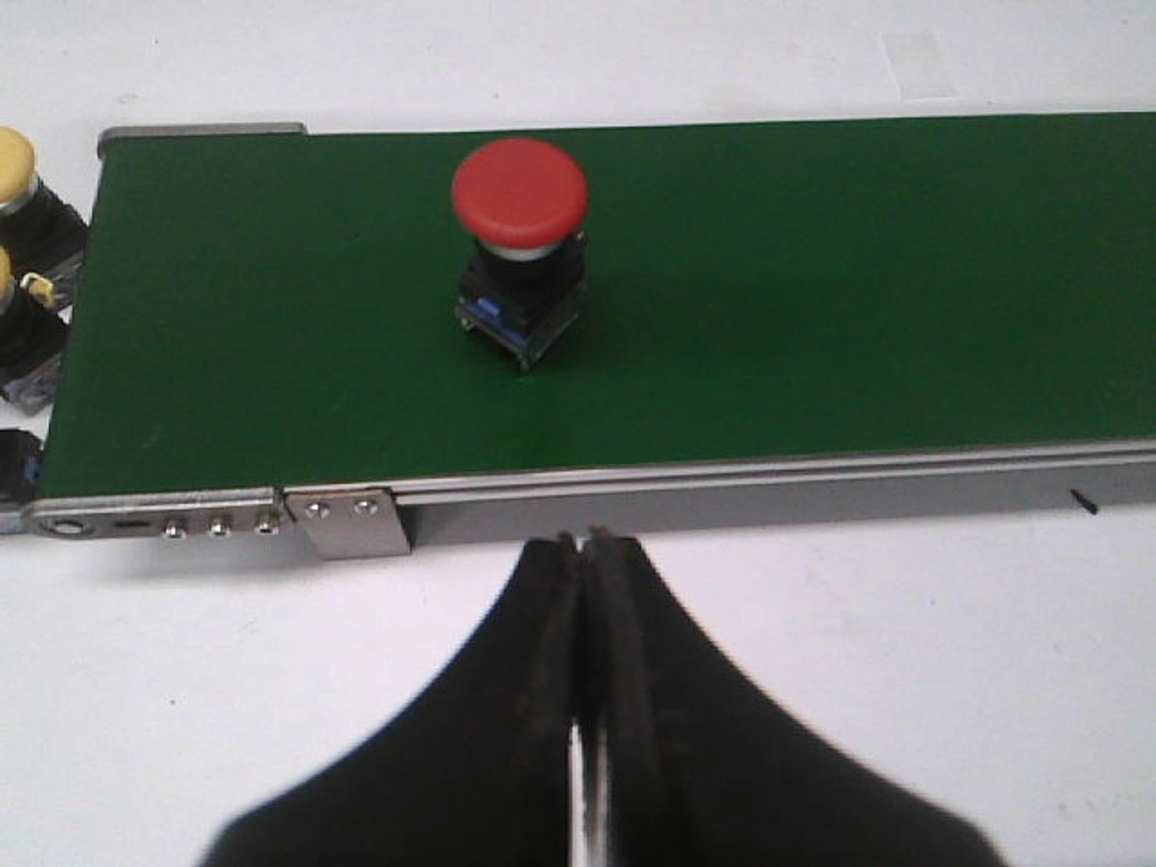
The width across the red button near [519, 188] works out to 0.04 m.
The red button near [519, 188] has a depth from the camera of 0.25 m.
